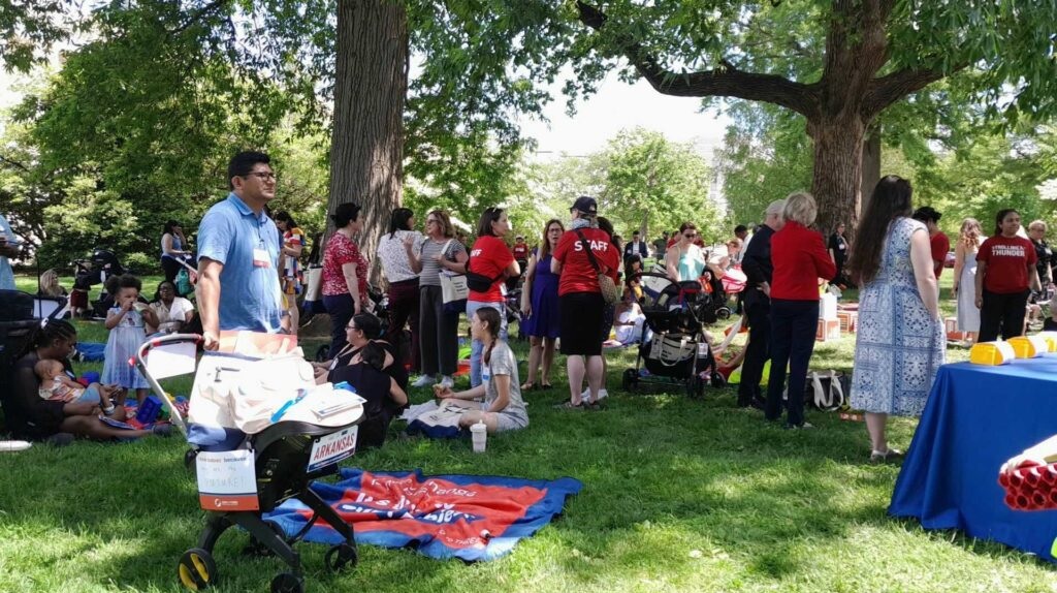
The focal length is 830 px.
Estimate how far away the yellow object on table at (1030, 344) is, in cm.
458.6
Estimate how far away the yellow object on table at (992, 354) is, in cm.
437.9
